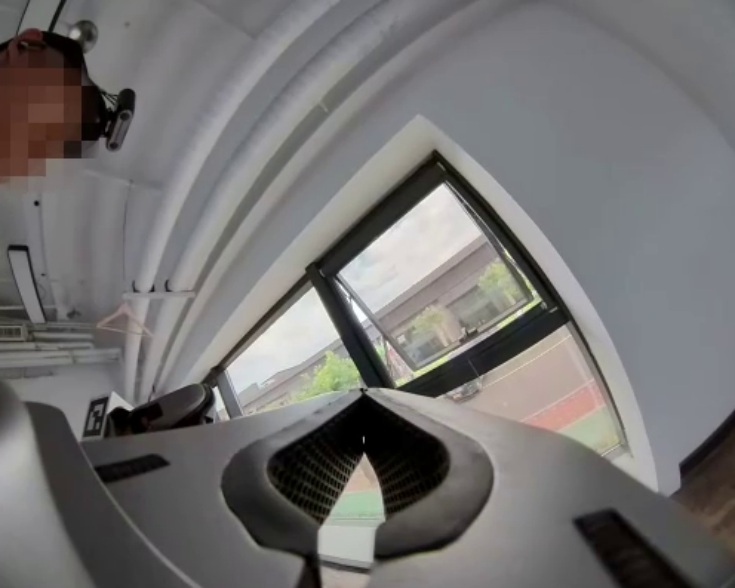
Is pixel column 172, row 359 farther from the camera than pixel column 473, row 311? yes
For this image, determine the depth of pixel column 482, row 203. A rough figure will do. 85 centimetres
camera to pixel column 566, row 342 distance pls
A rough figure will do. 84 centimetres
